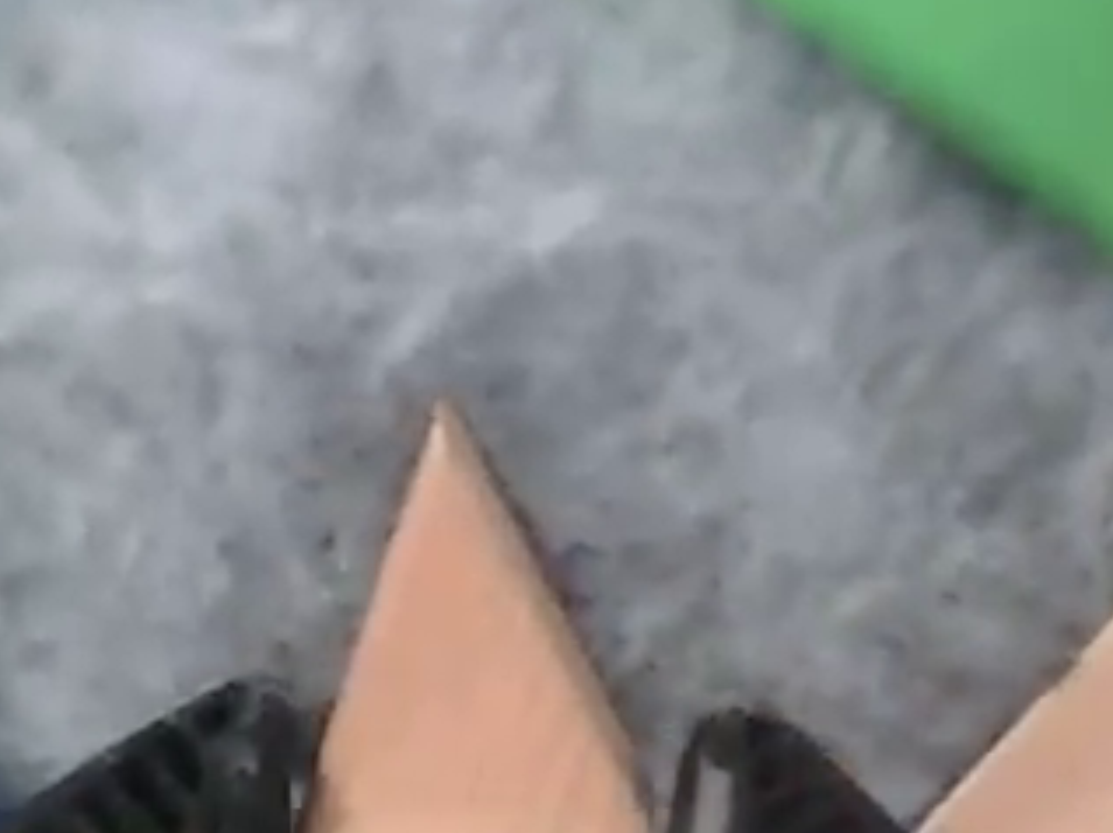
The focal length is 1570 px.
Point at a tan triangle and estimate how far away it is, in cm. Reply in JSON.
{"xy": [481, 754], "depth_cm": 11.3}
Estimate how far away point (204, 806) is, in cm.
10.7
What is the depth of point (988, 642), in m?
0.12
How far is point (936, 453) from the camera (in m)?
0.11
